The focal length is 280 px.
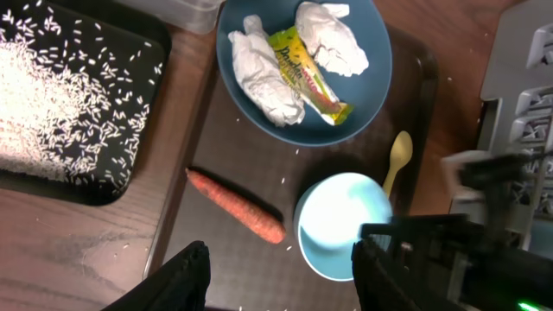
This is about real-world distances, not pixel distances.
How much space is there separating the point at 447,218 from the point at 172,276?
0.28 m

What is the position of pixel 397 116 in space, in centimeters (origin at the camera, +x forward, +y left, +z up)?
(38.7, -16.5, 5.5)

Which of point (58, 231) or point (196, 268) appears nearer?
point (196, 268)

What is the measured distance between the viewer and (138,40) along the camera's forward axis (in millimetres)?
294

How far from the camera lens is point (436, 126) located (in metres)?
0.41

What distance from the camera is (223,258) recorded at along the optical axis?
31.8cm

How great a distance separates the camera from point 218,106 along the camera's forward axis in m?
0.32

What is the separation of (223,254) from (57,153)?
197 millimetres

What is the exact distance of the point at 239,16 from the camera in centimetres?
30.6

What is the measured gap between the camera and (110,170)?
11.26 inches

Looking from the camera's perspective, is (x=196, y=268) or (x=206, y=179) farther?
(x=206, y=179)

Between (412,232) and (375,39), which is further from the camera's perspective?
(375,39)

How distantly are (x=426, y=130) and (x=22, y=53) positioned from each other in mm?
470

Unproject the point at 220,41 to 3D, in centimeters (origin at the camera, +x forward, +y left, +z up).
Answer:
(28.0, 5.8, 11.4)

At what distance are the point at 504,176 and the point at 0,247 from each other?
440mm

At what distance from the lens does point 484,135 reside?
1.359 ft

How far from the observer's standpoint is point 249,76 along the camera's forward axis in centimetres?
30.8

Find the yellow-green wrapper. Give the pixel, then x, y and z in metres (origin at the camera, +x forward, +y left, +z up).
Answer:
(308, 73), at (0.334, -0.035, 0.097)
